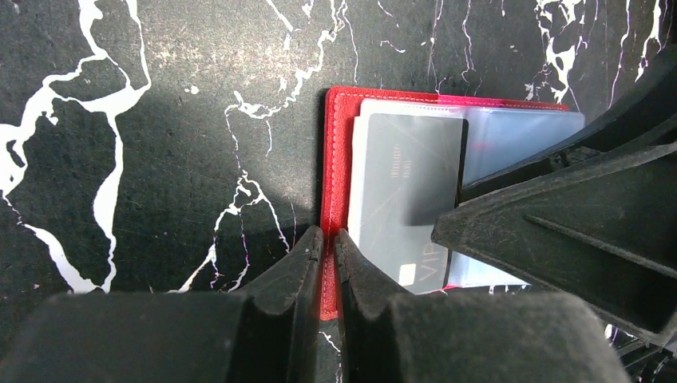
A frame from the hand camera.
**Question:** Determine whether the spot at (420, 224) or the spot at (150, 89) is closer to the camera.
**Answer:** The spot at (150, 89).

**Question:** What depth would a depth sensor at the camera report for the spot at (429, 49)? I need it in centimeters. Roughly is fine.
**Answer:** 16 centimeters.

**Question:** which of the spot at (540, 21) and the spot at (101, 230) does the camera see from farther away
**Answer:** The spot at (540, 21).

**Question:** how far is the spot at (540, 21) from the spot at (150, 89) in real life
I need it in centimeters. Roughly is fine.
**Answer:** 20 centimeters.

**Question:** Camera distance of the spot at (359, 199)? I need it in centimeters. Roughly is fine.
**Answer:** 15 centimeters.

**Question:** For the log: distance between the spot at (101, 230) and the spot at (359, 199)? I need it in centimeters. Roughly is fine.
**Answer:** 9 centimeters.

